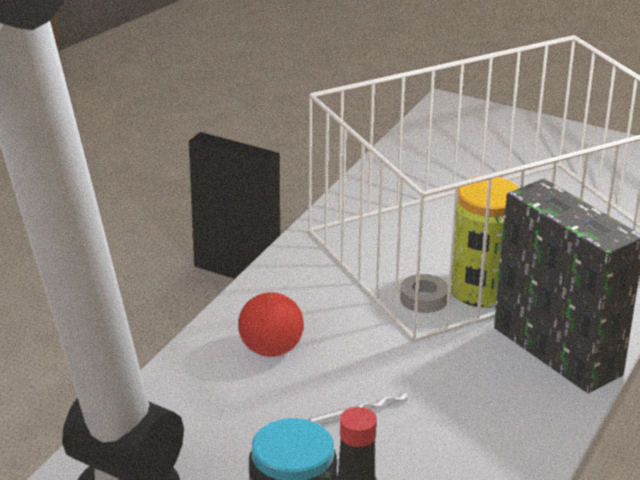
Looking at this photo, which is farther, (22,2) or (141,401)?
(141,401)

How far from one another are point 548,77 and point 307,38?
757mm

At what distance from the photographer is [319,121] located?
3944 millimetres

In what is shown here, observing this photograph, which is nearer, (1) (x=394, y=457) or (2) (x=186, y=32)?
(1) (x=394, y=457)

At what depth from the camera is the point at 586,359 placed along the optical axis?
5.402ft

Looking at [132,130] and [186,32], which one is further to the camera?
[186,32]

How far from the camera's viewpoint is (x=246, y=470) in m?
1.546

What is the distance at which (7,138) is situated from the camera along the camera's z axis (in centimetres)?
115.2

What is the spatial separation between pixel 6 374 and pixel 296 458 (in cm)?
174.7

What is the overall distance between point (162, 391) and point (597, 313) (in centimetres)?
50.7

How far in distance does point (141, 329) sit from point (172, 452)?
1681 millimetres

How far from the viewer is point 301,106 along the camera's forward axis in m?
4.020

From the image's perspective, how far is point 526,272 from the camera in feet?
5.531

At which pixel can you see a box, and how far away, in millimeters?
(567,283), 1631 millimeters

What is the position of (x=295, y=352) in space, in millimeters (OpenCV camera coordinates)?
(-30, 136, 1727)

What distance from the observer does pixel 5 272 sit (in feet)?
10.793

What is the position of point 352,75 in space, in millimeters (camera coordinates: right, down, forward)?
(96, -484, 4193)

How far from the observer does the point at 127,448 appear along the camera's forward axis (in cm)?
138.8
